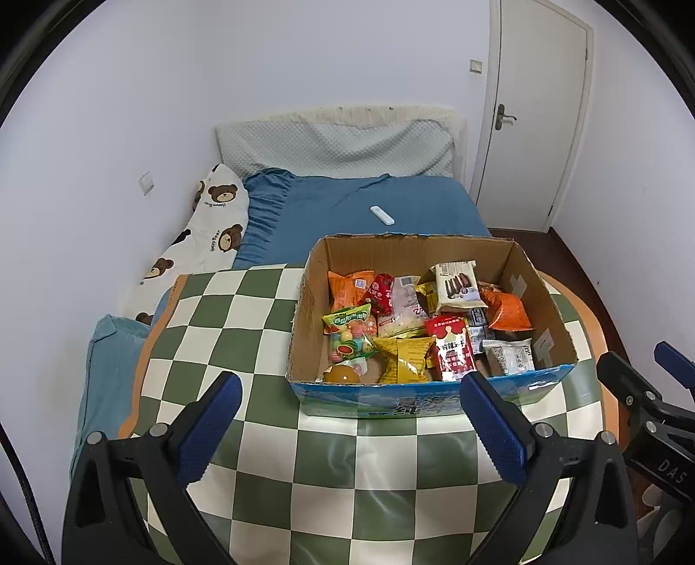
As the crow flies, the surface at (x=254, y=89) to the surface at (x=354, y=131) is 2.2 feet.
The segment joining the surface at (x=204, y=177) and the surface at (x=544, y=443) has a length of 5.2 feet.
Taking depth into account, the surface at (x=264, y=410) and the surface at (x=251, y=118) are 5.3 feet apart.
The camera sees the surface at (x=251, y=118) at a depth of 4.2 feet.
Measured from the camera, the surface at (x=264, y=410) is 1.0 feet away.
